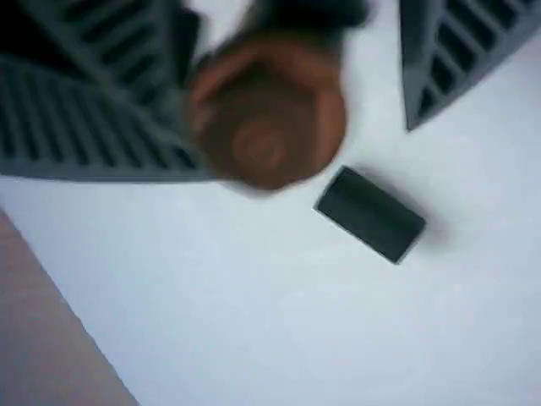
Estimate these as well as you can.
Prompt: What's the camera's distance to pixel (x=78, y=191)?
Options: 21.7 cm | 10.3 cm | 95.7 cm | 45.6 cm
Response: 21.7 cm

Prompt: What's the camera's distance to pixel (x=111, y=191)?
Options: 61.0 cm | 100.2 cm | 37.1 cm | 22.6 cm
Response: 22.6 cm

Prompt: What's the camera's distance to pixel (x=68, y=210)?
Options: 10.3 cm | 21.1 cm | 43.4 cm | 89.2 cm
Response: 21.1 cm

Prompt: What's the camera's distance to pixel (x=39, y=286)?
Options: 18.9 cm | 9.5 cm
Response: 18.9 cm

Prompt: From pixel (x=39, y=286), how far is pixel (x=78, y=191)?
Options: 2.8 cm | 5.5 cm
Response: 5.5 cm

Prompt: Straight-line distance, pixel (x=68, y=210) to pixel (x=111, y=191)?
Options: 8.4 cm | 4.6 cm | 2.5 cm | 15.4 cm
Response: 2.5 cm

